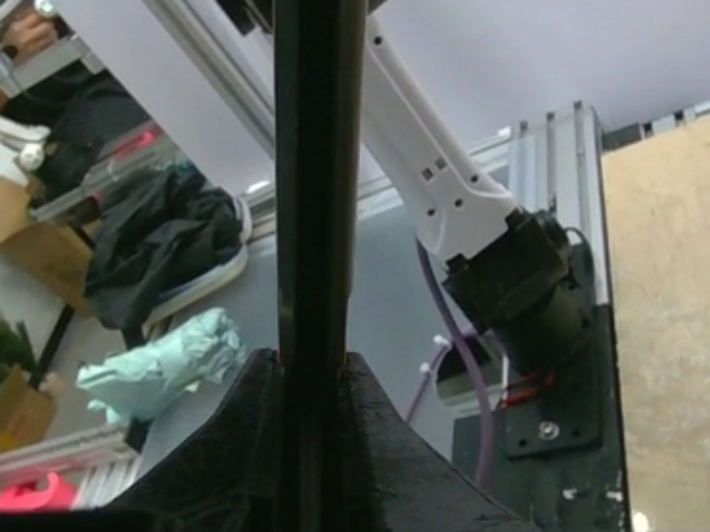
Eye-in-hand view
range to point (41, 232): 264.8 cm.
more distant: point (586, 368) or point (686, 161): Point (686, 161).
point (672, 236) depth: 67.7 cm.
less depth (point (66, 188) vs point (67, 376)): Point (66, 188).
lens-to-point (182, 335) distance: 86.4 cm.
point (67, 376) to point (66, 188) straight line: 117.1 cm.
